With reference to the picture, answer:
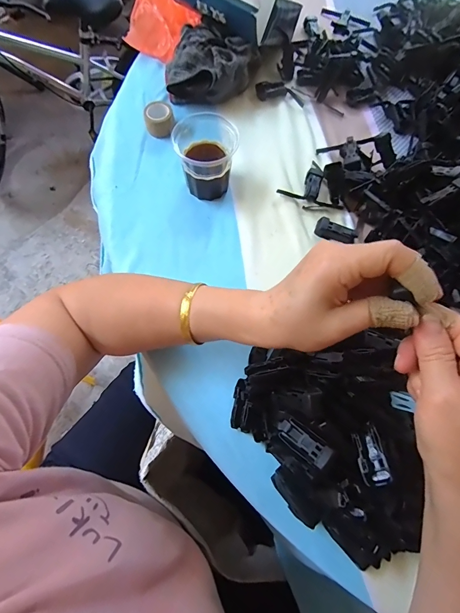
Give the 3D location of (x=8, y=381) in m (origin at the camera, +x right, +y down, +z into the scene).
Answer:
(-0.147, 0.050, 0.224)

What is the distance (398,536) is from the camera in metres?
0.271

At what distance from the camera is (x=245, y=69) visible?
1.539ft

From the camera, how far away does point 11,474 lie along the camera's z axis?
0.654 ft

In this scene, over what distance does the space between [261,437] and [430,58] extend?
1.959 ft

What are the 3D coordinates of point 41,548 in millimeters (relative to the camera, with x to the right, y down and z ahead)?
(-106, 136, 189)

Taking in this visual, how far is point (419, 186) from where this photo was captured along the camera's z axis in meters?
0.381

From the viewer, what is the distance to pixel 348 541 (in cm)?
27.0

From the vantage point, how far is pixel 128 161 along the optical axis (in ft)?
1.411

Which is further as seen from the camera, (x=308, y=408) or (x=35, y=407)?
(x=308, y=408)

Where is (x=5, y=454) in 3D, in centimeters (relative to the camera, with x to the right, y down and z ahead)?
(-13.6, 9.0, 20.5)

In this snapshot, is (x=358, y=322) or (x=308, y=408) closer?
(x=358, y=322)

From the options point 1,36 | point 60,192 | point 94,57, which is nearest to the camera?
point 1,36

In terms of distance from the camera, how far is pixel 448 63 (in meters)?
0.500

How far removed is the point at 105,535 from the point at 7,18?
9.355ft

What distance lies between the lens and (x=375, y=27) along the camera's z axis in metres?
0.571

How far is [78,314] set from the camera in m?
0.294

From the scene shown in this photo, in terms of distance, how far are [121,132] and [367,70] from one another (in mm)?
375

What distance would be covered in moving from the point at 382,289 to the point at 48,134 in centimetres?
180.3

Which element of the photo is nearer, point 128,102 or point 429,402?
point 429,402

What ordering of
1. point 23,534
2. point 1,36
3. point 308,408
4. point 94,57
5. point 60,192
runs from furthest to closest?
point 60,192, point 94,57, point 1,36, point 308,408, point 23,534

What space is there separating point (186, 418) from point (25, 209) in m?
1.479

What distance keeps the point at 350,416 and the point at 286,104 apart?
1.420 ft
